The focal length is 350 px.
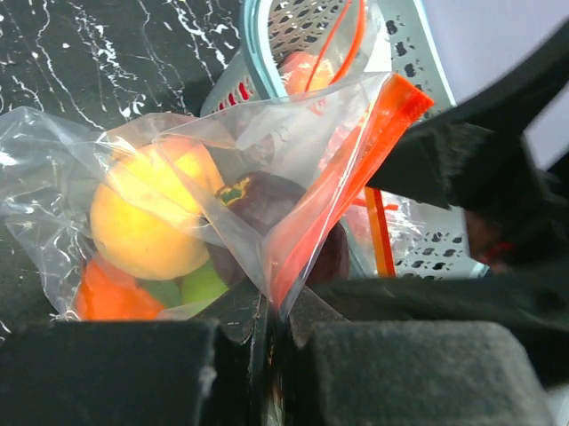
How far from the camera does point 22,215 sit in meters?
0.28

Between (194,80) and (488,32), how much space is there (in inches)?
20.60

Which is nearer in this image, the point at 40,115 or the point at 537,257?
the point at 537,257

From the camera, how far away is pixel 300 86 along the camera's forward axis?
0.32m

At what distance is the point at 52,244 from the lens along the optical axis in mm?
287

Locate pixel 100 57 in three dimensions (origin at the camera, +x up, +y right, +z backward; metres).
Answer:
(0.148, -0.167, -0.322)

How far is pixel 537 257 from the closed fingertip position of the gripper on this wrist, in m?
0.12

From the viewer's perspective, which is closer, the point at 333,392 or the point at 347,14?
the point at 333,392

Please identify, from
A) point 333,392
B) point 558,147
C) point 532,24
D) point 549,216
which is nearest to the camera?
point 333,392

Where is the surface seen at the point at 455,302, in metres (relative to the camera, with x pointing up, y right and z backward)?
(-0.027, 0.055, -0.108)

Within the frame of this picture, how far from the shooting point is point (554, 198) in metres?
0.14

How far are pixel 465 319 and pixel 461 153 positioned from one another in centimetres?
9.6

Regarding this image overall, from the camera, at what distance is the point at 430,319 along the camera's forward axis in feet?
0.38

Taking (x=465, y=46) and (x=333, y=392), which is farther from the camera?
(x=465, y=46)

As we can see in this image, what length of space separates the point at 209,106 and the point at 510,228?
272 millimetres

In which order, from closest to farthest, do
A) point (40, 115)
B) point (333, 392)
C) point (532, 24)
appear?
point (333, 392) → point (40, 115) → point (532, 24)

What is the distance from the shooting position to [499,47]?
22.97 inches

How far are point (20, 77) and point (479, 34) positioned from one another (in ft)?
2.20

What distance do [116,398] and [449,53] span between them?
76.7 centimetres

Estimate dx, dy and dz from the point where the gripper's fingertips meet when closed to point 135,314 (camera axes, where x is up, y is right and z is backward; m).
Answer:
(-0.048, -0.095, -0.086)

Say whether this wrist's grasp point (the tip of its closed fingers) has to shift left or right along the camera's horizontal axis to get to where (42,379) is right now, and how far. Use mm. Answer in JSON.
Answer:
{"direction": "left", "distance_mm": 19}

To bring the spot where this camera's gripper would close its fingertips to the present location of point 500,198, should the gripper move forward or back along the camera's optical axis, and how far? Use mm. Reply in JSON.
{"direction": "forward", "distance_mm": 20}

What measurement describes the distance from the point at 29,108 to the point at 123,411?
0.34 m

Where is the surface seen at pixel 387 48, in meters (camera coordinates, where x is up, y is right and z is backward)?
(0.156, 0.102, -0.323)

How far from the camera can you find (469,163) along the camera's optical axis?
0.573ft

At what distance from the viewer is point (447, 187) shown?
7.40 inches

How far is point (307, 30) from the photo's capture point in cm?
32.7
